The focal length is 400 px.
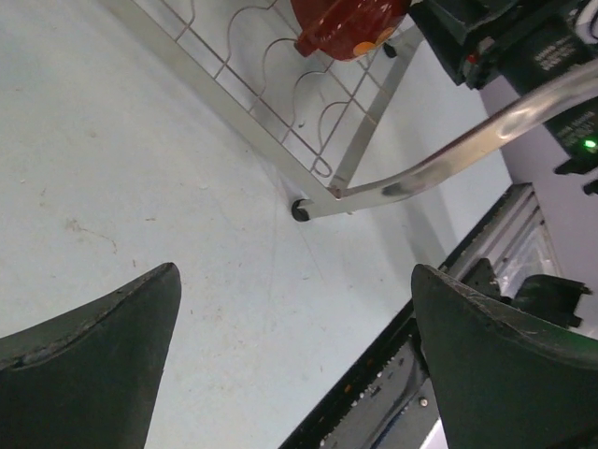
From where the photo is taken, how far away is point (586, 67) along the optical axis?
23.1cm

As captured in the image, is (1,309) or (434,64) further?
(434,64)

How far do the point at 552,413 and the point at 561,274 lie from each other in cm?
83.0

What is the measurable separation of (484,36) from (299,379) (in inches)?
13.57

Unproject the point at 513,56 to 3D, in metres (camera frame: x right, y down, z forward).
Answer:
(0.168, -0.132, 0.313)

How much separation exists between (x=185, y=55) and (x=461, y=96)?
0.463 m

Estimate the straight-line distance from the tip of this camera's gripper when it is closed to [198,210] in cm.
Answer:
22.1

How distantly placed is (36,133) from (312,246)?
258mm

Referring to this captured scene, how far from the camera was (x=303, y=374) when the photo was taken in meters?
0.401

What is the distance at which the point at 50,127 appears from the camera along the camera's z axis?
28.9 cm

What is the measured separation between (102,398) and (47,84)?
0.280m

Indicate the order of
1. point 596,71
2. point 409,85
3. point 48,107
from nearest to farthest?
point 596,71 < point 48,107 < point 409,85

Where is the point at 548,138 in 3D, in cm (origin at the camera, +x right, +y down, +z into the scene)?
(41.5, -14.2, 66.5)

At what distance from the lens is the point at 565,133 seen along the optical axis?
0.308m

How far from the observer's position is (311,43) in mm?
359

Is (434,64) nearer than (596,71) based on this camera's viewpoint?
No

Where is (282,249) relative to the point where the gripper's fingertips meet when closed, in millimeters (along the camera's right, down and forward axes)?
(-14, 6, 250)

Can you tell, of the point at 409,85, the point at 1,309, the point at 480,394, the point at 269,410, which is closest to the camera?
the point at 480,394

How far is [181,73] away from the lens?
31.5 cm

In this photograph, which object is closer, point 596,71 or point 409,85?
point 596,71

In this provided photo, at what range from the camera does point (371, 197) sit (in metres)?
0.331

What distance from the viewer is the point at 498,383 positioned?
86mm

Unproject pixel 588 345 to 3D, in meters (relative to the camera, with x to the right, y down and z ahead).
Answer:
(0.055, 0.023, 0.075)

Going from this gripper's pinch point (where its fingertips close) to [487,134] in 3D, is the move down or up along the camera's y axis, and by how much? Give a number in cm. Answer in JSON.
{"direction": "up", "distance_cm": 7.8}

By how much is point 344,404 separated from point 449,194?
0.324 metres

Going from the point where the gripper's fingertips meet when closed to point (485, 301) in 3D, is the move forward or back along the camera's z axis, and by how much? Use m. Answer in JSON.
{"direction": "back", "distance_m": 0.044}

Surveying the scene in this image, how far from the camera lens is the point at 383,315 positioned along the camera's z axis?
47.5 cm
